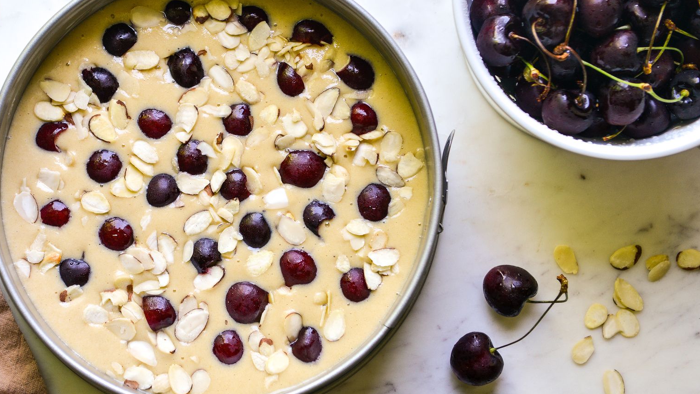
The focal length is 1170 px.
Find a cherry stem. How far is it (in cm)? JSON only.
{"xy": [544, 313], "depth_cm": 61.0}
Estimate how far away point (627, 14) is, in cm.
52.8
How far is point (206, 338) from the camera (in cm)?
57.3
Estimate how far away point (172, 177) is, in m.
0.575
